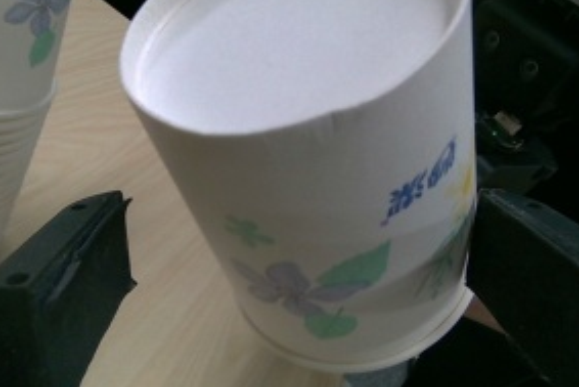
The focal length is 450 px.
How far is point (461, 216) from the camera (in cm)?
8.6
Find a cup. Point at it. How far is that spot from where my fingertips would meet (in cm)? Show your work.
Where the fingertips would meet: pixel (293, 216), depth ≈ 11.4 cm
Cup: pixel (295, 54), depth ≈ 6.5 cm
Forward = object depth − fingertip depth = 6.5 − 11.4 = -4.9 cm
Right of the fingertips ≈ -0.4 cm
Down from the fingertips ≈ -2.7 cm
Distance = √(forward² + right² + down²) = √((-4.9)² + (-0.4)² + (-2.7)²) = 5.6 cm
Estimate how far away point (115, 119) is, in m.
0.378
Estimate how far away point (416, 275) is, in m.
0.088
